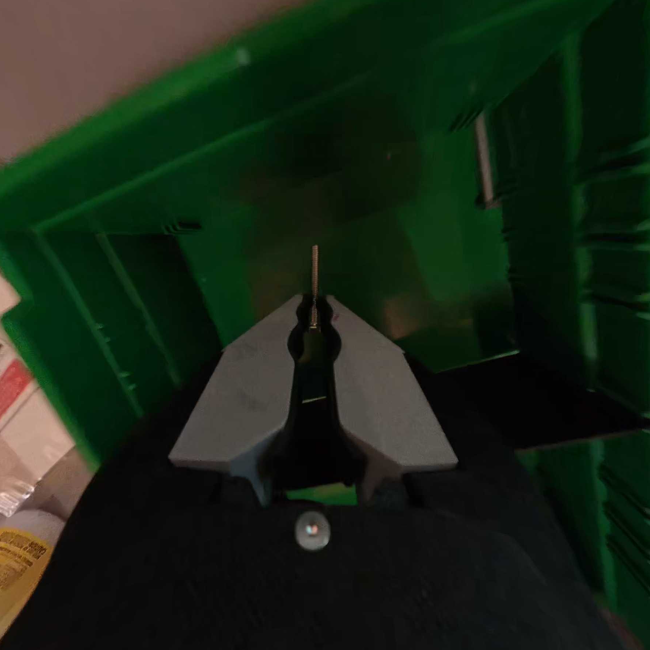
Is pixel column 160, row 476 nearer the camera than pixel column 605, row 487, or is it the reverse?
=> pixel column 160, row 476
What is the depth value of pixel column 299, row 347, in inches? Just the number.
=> 4
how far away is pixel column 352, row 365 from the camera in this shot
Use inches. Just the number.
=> 4
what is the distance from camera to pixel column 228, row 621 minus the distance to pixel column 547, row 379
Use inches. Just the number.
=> -4
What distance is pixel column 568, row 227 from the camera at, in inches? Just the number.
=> 5
